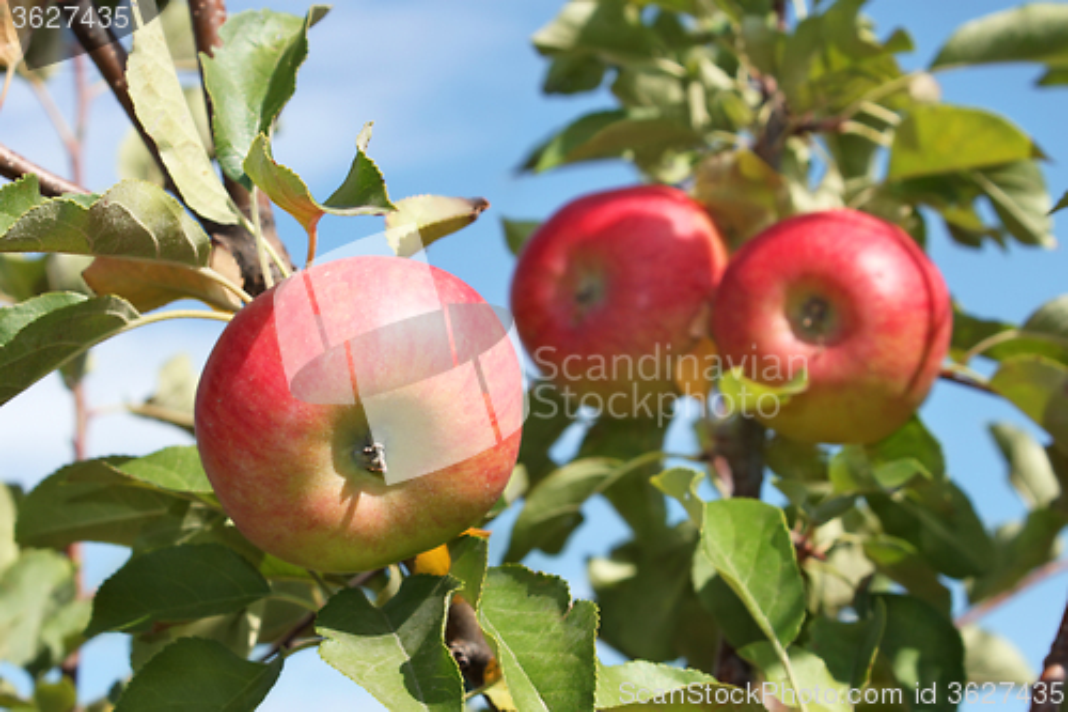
Q1. Along the viewing direction, how far away is the red apple at (359, 415) (centimeters)? Round it.
A1. 32 cm

Q2. Compute the depth of the green leaf at (176, 589) in camera coordinates. [centimeters] Round it.
A2. 37 cm

Q3. Quick one: depth of the surface at (436, 323) (centimeters)? Round it.
A3. 32 cm

Q4. In this image, which is closer: the surface at (169, 604) or the surface at (304, 439)?
A4. The surface at (304, 439)

Q5. the camera and the surface at (146, 67) less than 85 cm apart?
A5. Yes

